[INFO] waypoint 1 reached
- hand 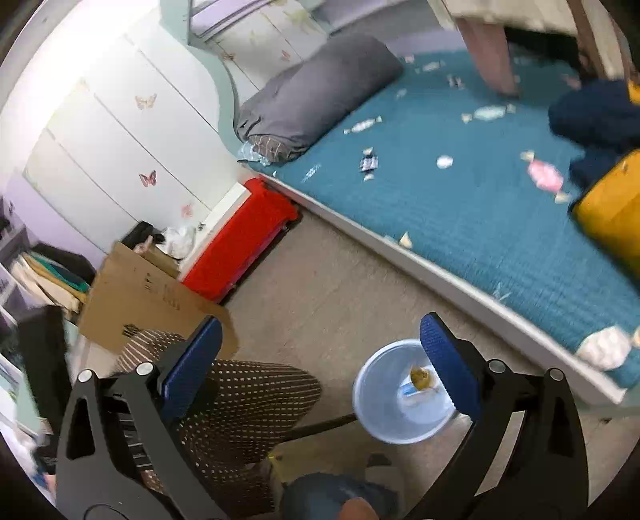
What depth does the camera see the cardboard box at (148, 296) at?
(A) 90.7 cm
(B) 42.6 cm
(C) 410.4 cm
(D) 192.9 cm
(A)
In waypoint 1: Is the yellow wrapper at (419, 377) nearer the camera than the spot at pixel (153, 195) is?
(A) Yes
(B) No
(A)
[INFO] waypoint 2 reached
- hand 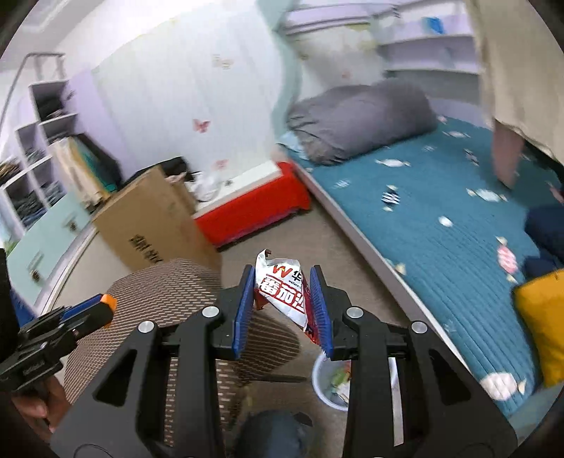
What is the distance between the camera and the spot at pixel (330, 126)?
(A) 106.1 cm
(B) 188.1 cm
(A)
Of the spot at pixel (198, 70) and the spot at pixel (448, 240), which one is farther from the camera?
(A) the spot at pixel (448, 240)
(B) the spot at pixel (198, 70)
(B)
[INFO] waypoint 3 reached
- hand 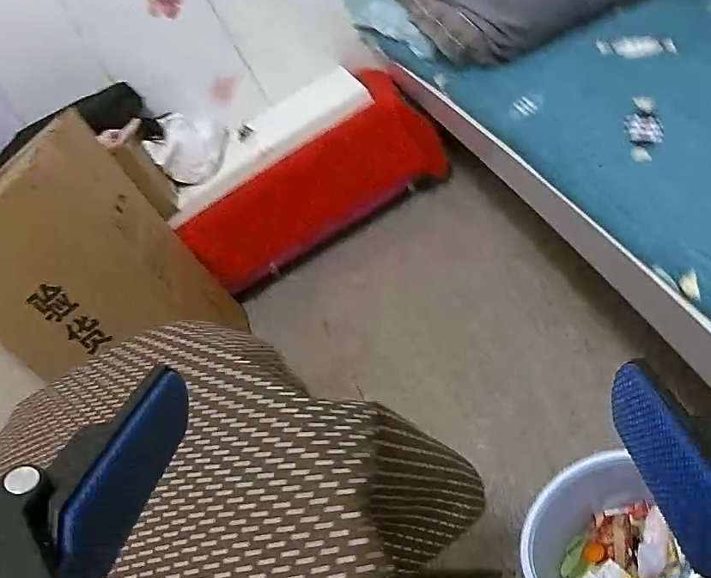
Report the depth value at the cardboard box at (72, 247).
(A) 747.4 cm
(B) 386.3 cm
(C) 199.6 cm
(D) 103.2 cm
(D)
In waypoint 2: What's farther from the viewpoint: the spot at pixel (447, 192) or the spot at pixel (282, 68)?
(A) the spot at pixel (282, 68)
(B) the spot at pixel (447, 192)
(A)
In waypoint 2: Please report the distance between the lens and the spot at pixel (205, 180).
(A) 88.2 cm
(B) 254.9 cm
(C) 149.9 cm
(C)
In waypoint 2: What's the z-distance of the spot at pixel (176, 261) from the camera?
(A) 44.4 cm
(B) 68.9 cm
(A)
